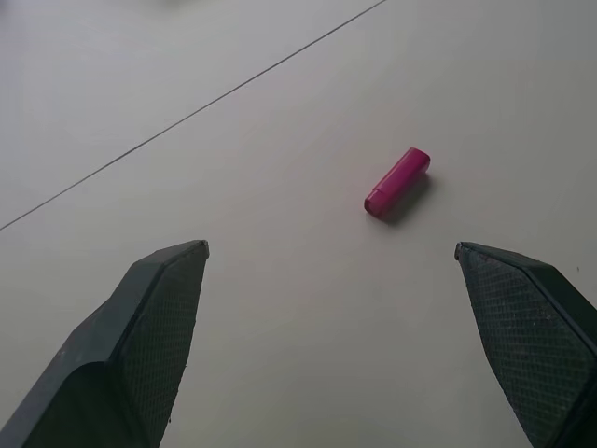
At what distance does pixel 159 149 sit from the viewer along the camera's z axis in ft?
0.629

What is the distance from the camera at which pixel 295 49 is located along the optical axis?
0.200 m

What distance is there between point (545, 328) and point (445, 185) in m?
0.100

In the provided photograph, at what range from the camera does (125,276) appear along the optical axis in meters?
0.069

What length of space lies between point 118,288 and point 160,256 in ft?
0.041

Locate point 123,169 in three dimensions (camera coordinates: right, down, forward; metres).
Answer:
(-0.090, -0.029, 0.189)

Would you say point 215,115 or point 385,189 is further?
point 215,115

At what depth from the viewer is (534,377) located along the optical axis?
0.069 meters

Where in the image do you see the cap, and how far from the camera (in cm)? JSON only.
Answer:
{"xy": [397, 183], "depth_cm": 15.1}

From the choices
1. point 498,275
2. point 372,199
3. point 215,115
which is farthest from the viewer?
point 215,115

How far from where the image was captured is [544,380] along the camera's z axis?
6.6cm

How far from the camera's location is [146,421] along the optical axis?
0.208ft

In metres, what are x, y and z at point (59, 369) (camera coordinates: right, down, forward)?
(-0.036, 0.021, 0.054)

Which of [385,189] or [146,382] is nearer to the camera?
[146,382]

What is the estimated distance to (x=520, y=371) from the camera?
73 millimetres

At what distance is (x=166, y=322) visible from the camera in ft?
0.235

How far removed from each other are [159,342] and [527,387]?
71 mm

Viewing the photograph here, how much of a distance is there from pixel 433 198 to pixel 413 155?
20 millimetres
